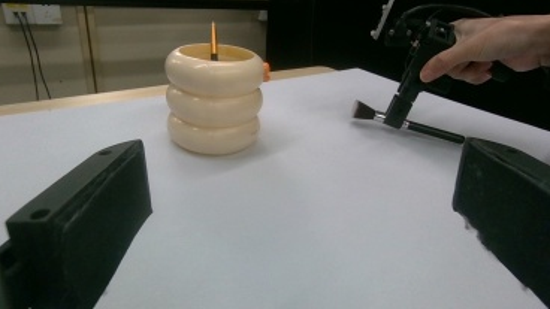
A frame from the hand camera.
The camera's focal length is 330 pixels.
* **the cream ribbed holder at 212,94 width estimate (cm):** 9.7
